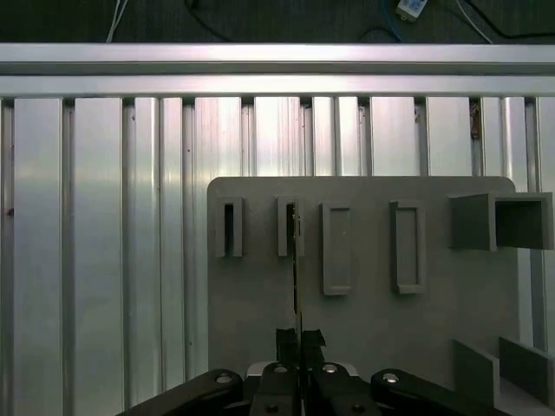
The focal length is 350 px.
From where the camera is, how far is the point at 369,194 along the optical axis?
0.225 metres

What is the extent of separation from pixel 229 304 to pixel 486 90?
0.755 ft

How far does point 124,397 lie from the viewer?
0.728 ft

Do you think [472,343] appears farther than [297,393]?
Yes

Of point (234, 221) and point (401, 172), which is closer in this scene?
point (234, 221)

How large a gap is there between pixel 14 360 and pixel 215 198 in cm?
16.8

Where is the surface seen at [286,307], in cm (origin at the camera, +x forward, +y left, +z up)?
(22.1, -0.7, -6.0)

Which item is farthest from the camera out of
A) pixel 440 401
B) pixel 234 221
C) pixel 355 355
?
pixel 355 355

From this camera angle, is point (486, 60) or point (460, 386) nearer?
point (460, 386)

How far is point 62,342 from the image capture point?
0.221 meters

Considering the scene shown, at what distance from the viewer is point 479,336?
0.225 meters

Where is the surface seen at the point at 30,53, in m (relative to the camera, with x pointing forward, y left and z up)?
(0.226, 0.163, 0.106)

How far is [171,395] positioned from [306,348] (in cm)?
6.1

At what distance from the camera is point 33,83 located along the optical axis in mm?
226

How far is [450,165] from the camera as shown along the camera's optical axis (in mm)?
236

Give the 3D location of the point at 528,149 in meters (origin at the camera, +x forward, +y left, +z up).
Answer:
(0.243, -0.181, 0.046)

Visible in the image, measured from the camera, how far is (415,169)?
0.770 ft

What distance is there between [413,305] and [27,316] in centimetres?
25.2

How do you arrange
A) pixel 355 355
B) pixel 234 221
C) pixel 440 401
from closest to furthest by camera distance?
pixel 440 401 → pixel 234 221 → pixel 355 355

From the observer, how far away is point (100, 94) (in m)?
0.229

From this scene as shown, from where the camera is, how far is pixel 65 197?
229mm

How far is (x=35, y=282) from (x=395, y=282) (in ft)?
0.767

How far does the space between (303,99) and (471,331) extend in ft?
0.631
